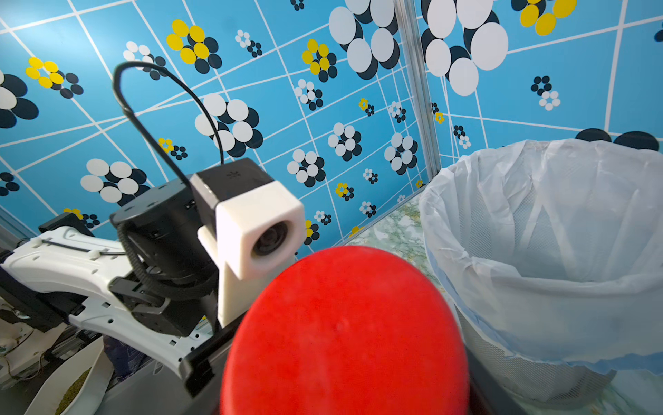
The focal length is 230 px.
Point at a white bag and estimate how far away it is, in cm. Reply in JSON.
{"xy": [542, 217], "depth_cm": 35.0}
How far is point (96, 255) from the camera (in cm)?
24.7
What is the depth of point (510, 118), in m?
0.55
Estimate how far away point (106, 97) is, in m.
0.46
